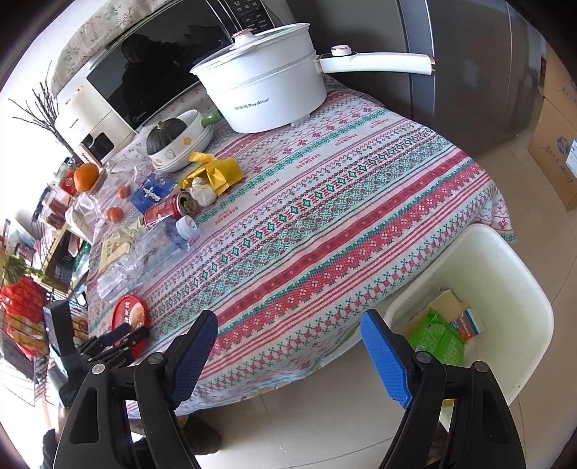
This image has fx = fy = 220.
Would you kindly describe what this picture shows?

It shows a table with a red, green and white patterned cloth holding a white pot, a clear plastic bottle and various food items and packages, with a pale bin on the tiled floor beside it and dark gripper fingers at the bottom edge.

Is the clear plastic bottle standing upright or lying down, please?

The clear plastic bottle is lying on its side.

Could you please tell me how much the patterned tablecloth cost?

I'm sorry, but the price of the tablecloth can't be told from the photo.

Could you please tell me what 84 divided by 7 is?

84 divided by 7 is 12.

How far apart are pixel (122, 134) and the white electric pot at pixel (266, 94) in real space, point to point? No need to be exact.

0.54 metres

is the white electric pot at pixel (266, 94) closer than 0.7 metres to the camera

Yes

